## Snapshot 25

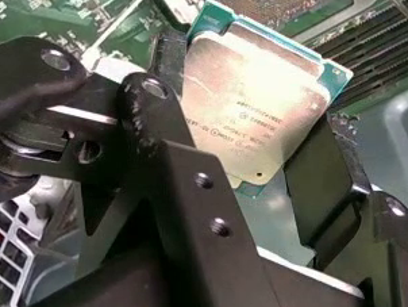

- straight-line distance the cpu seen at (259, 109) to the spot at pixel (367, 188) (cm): 3.9
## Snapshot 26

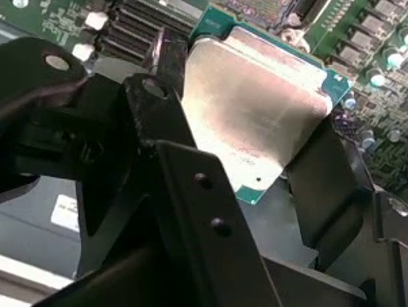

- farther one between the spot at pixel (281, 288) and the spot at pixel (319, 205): spot at pixel (319, 205)
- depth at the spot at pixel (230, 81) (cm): 14.0
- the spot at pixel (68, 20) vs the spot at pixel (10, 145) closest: spot at pixel (10, 145)
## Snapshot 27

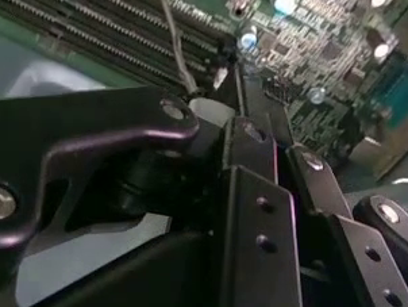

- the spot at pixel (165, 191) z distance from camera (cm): 11.0
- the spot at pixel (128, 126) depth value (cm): 10.0
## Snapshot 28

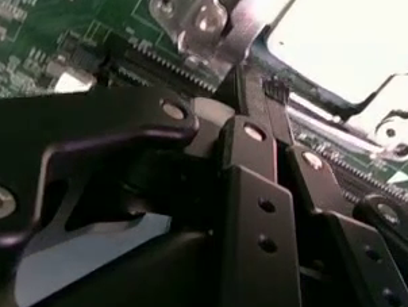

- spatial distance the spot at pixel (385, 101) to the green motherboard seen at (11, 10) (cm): 11.7
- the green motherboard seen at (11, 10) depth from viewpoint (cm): 15.7
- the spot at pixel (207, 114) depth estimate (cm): 13.0
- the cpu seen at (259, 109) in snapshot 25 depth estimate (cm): 15.1
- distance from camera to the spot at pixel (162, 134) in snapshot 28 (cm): 10.4
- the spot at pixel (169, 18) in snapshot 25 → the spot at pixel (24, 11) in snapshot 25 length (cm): 7.0
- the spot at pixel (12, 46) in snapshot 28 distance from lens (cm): 16.4
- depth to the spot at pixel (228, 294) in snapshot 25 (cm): 6.9
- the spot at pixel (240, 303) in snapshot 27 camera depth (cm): 7.0
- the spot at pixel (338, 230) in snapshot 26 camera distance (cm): 12.9
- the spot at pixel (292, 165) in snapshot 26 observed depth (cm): 15.5
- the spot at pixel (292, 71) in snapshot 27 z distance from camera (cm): 22.8
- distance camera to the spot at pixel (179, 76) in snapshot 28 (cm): 16.8
